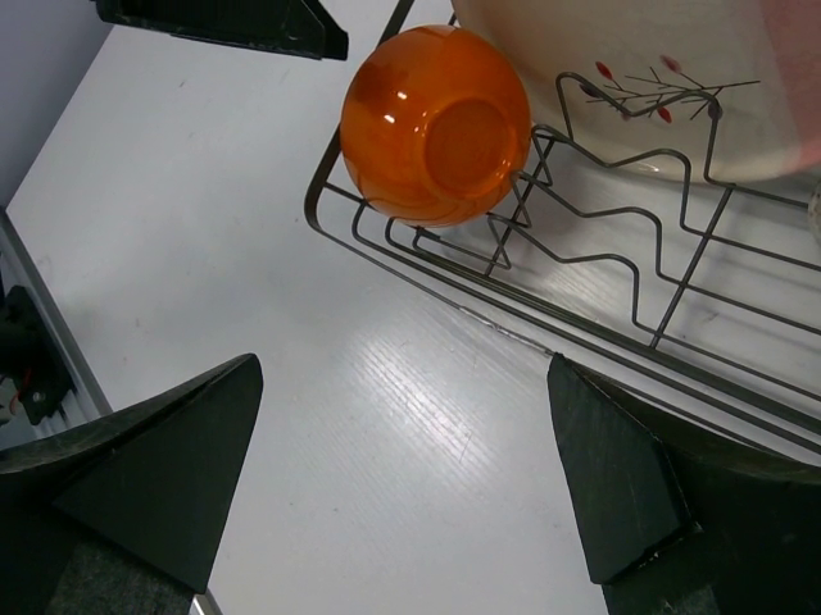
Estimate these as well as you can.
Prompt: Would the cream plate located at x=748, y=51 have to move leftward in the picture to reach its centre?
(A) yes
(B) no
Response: (A)

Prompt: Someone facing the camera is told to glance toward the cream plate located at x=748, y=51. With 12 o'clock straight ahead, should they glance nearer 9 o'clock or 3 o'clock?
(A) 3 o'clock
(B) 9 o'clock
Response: (B)

